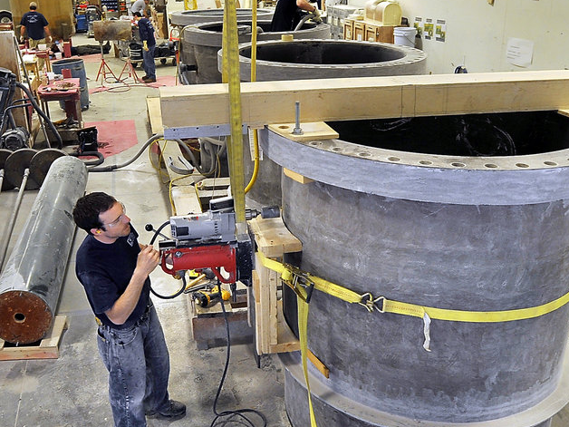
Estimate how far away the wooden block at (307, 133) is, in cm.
242.0
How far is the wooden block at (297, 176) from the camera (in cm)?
244.3
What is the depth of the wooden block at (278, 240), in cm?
259.2
